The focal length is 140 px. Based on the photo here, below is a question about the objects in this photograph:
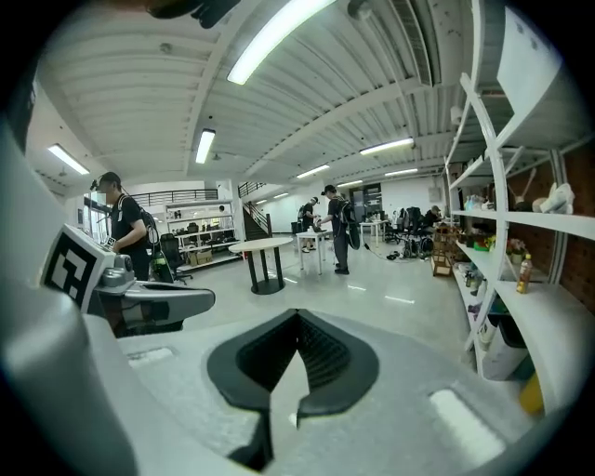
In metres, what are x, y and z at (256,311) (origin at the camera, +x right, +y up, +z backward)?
(-0.516, -0.889, -1.560)

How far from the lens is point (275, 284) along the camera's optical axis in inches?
89.02

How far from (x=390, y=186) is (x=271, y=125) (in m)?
4.691

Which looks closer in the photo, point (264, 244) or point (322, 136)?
point (264, 244)

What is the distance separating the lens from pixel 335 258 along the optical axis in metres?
3.312

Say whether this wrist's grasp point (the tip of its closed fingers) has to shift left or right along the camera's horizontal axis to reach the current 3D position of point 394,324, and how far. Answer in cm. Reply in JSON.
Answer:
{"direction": "right", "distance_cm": 91.5}

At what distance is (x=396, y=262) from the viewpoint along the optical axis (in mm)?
2555

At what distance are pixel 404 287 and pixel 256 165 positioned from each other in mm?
4409

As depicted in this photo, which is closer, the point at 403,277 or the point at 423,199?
the point at 403,277

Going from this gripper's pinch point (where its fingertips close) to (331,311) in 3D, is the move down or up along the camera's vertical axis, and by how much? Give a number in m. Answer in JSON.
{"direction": "down", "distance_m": 0.762}

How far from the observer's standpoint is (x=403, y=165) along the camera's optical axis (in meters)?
4.070

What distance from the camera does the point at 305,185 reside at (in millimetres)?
5011

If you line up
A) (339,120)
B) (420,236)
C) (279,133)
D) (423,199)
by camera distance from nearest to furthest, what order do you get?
(339,120), (279,133), (420,236), (423,199)

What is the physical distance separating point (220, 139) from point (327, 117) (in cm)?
209.2

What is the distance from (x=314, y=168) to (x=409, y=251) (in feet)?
10.686

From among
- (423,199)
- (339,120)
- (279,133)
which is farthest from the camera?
(423,199)

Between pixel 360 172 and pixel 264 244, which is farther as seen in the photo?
pixel 360 172

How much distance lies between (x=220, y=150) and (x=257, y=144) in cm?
86.1

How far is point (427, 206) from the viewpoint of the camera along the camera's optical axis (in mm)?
4247

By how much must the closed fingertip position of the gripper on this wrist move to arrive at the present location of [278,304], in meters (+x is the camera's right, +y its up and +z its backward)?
(-0.251, -0.788, -1.589)

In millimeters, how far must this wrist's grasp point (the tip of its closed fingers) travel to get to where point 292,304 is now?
1742

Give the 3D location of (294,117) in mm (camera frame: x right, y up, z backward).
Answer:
(-77, 2153, -2038)

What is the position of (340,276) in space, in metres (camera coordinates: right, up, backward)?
(0.731, -0.656, -2.341)

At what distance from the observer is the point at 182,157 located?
243.7 cm

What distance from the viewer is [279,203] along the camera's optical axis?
4.937 m

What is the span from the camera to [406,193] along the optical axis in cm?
446.1

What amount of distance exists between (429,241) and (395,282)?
5.979 feet
